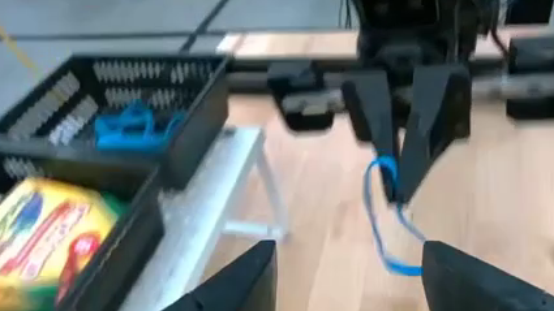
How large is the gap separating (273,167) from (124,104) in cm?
18.4

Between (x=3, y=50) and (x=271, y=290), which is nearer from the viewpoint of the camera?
(x=271, y=290)

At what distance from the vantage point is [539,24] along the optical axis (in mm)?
784

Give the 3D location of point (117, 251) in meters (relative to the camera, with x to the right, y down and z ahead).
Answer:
(-0.084, 0.051, 0.227)

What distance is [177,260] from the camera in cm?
26.0

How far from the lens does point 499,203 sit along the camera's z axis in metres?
0.396

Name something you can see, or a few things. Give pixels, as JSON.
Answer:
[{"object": "blue rubber band", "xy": [387, 221]}]

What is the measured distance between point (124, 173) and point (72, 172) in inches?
1.67

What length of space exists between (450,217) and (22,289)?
1.136 feet

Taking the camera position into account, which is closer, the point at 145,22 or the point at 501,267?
the point at 501,267

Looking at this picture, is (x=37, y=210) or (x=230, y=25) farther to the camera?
(x=230, y=25)

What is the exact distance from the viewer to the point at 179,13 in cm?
293.0

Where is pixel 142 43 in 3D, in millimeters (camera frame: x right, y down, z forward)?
(-820, -686, 2723)

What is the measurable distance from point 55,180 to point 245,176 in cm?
12.6

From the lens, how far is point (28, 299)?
22.4 cm

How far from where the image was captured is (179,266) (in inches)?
10.10

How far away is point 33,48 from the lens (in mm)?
3009

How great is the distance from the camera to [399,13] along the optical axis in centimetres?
24.2
